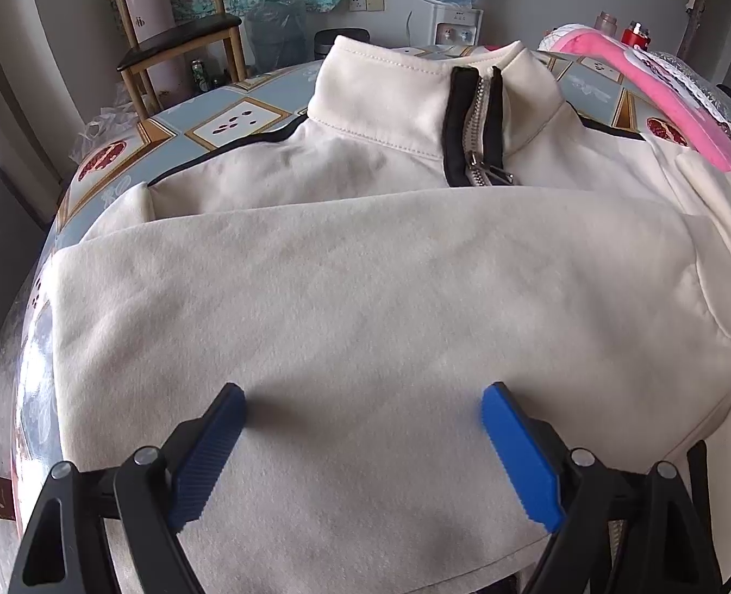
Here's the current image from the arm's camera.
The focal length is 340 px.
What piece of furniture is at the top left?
It is a wooden chair with a dark seat.
What's the camera's distance to the jacket at (360, 284)?
0.134 meters
How far would I have to move to get from the point at (475, 145) to the patterned tabletop at (230, 121) in a straight line?
0.186 meters
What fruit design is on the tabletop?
Red pomegranates
When you look at this photo, can you tell me which of the two, the patterned tabletop at (230, 121) or the point at (475, 145), is positioned farther away from the camera that took it?
the patterned tabletop
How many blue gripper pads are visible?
There are two blue gripper pads.
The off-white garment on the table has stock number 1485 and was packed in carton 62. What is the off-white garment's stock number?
1485
